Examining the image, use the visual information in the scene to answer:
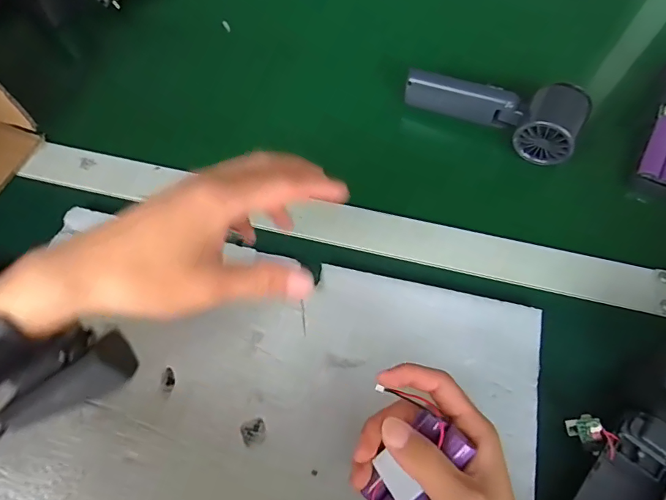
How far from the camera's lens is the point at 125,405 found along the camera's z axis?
0.326 metres

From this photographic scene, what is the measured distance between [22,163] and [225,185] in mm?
301

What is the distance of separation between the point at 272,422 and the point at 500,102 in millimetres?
336

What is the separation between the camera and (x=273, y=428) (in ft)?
1.062

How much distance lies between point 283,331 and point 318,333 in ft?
0.090

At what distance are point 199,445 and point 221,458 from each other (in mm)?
18

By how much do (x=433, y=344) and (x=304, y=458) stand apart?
0.406ft

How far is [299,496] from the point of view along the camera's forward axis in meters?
0.304

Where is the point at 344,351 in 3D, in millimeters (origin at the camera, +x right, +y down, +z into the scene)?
(9, 77, 345)

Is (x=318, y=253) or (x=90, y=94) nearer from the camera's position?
(x=318, y=253)

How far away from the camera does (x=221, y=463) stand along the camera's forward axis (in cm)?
31.5

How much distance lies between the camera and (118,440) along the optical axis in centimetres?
31.6

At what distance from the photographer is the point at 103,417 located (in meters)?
0.322

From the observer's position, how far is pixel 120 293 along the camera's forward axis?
0.711 ft

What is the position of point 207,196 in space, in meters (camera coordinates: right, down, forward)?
(-0.064, -0.027, 0.232)

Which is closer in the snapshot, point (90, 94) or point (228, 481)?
point (228, 481)

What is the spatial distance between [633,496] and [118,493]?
0.333 m

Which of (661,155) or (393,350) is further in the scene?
(661,155)

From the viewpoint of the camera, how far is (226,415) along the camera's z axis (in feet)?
1.077

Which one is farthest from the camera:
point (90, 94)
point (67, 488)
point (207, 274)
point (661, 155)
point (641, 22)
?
point (641, 22)

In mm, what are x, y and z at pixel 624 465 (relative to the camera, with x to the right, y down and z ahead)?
(188, 139, 293)

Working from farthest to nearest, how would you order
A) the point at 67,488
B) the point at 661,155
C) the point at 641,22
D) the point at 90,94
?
1. the point at 641,22
2. the point at 90,94
3. the point at 661,155
4. the point at 67,488

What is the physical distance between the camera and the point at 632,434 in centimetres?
29.5
